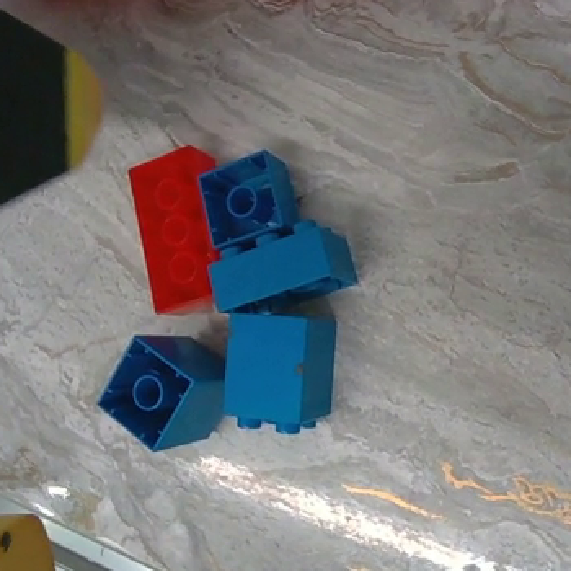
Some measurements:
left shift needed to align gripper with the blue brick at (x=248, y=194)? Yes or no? yes
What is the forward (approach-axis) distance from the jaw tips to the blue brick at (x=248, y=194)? 7.1 inches more.
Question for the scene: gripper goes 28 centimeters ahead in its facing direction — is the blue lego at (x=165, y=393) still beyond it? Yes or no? no
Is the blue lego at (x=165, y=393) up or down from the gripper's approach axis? You'd move down.
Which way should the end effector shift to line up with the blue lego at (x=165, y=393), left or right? Left.
